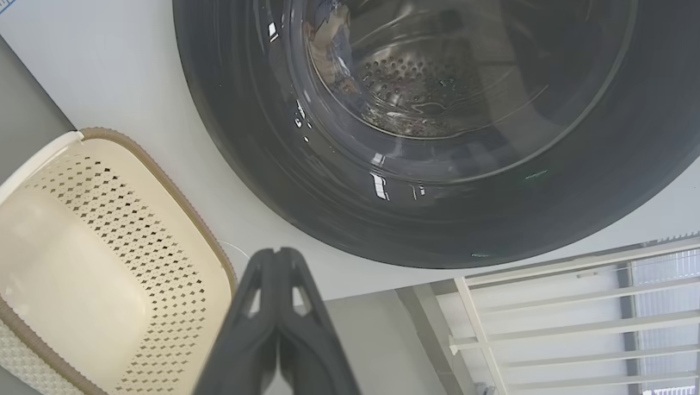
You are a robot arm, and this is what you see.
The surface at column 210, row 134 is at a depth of sixteen inches.
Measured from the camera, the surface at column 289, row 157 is sixteen inches away.
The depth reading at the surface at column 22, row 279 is fifteen inches.
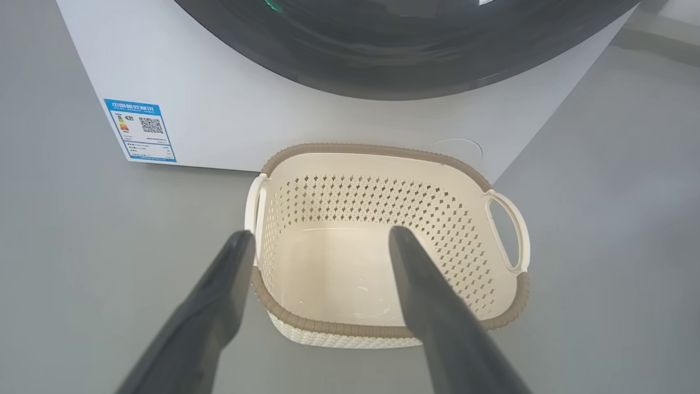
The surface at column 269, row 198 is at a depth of fourteen inches.
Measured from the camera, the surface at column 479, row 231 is sixteen inches away.
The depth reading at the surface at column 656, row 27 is forty-five inches.
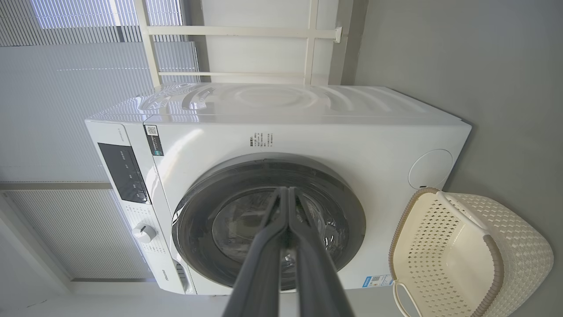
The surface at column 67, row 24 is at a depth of thirty-eight inches.
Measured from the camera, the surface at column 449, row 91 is twenty inches away.
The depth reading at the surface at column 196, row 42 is forty inches.
